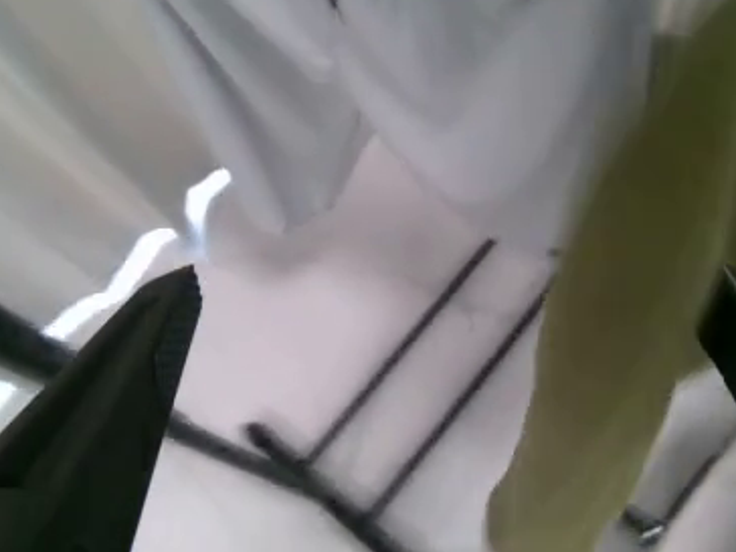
**Judging from the image, how far is the spot at (415,257) from the spot at (69,168)?
(a) 4.0 ft (b) 2.1 ft**
b

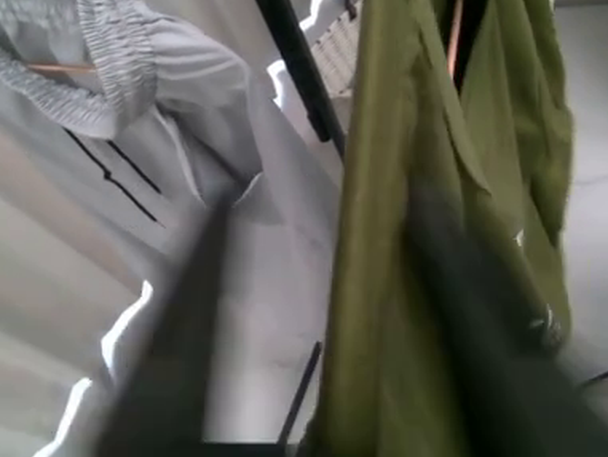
**Judging from the image, how far is the spot at (61,264) from the spot at (43,389)?
(a) 0.2 ft (b) 1.0 ft (c) 0.5 ft (d) 2.2 ft**
b

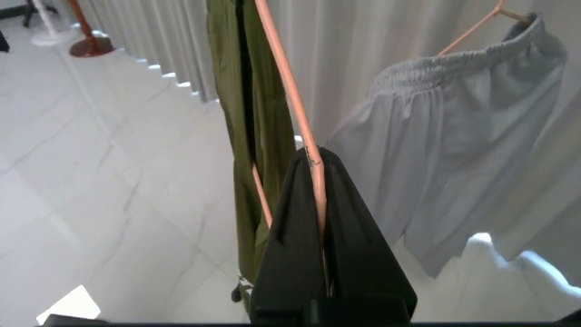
**Judging from the image, how far is the spot at (106,229) from the spot at (178,230)?
(a) 2.3 ft (b) 1.6 ft (c) 3.5 ft (d) 1.1 ft**
d

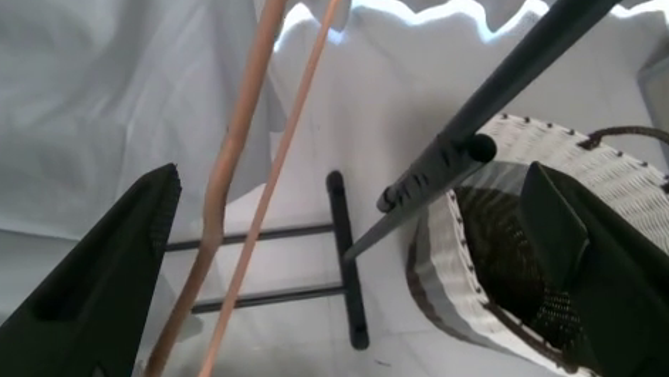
**Judging from the image, how far is the spot at (330,248) from the spot at (249,305)?
(a) 0.3 ft (b) 1.3 ft (c) 0.4 ft (d) 0.7 ft**
d

